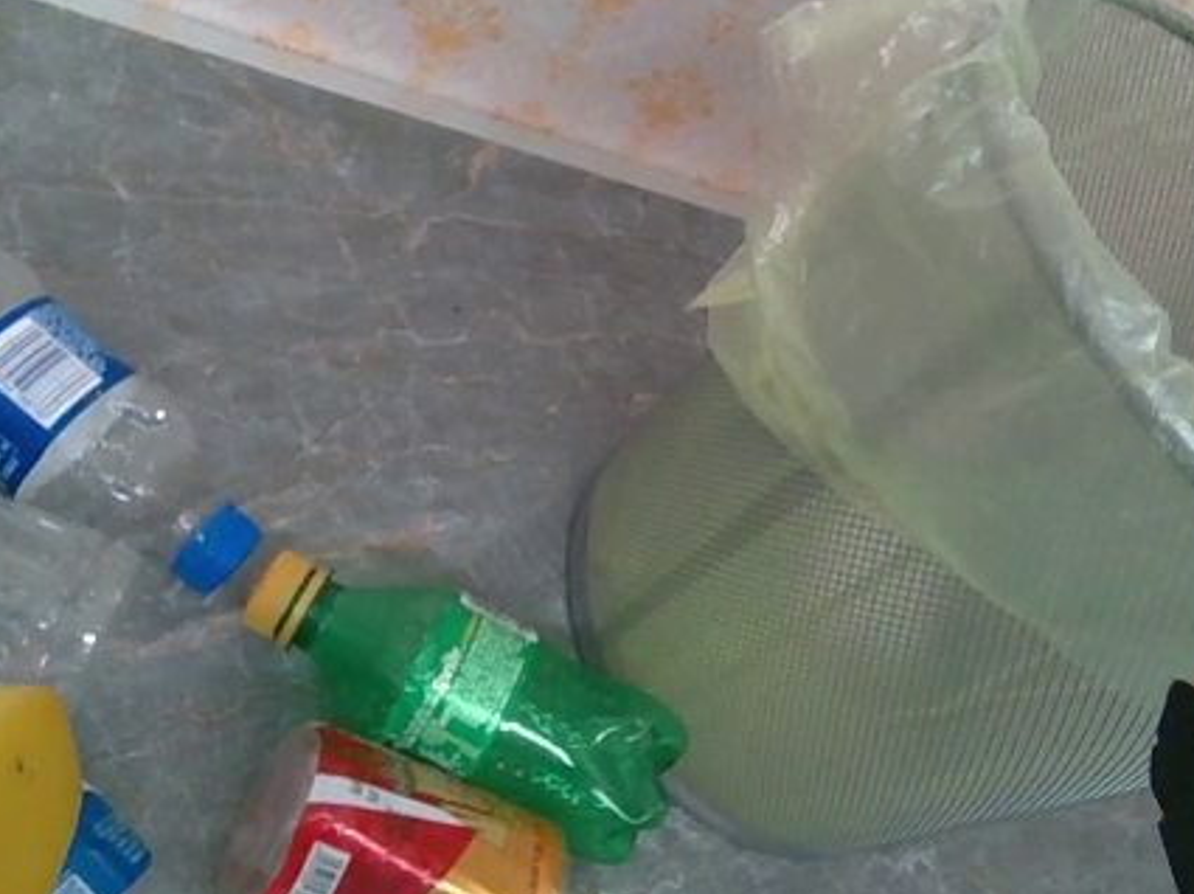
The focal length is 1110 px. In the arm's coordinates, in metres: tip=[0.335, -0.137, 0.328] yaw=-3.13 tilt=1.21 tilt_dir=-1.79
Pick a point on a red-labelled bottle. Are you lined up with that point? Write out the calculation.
Red-labelled bottle: pixel (411, 875)
Where the gripper would land if lowered vertically: below the image
Gap right in the image ≈ 0.080 m
Gap up in the image ≈ 0.049 m
Image right, in the arm's axes = (cos(yaw), sin(yaw)) = (cos(-3.13), sin(-3.13)) = (-1.000, -0.012)
Image up, in the arm's axes = (-sin(yaw), cos(yaw)) = (0.012, -1.000)
Move = gap right × image right + gap up × image up = 0.080 × (-1.000, -0.012) + 0.049 × (0.012, -1.000) = (-0.079, -0.050) m
New position = tip + move = (0.335, -0.137) + (-0.079, -0.050) = (0.256, -0.187) m
Distance to move = √((-0.079)² + (-0.050)²) = 0.093 m
Lined up (within 0.02 m)? 0.093 ≥ 0.02, so no
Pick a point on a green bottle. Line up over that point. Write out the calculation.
Green bottle: pixel (467, 692)
Where the gripper would land if lowered vertically: below the image
Gap right in the image ≈ 0.093 m
Gap up in the image ≈ 0.108 m
Image right, in the arm's axes = (cos(yaw), sin(yaw)) = (cos(-3.13), sin(-3.13)) = (-1.000, -0.012)
Image up, in the arm's axes = (-sin(yaw), cos(yaw)) = (0.012, -1.000)
Move = gap right × image right + gap up × image up = 0.093 × (-1.000, -0.012) + 0.108 × (0.012, -1.000) = (-0.092, -0.109) m
New position = tip + move = (0.335, -0.137) + (-0.092, -0.109) = (0.243, -0.246) m
Distance to move = √((-0.092)² + (-0.109)²) = 0.143 m
Lined up before the move (within 0.02 m)? 0.143 ≥ 0.02, so no
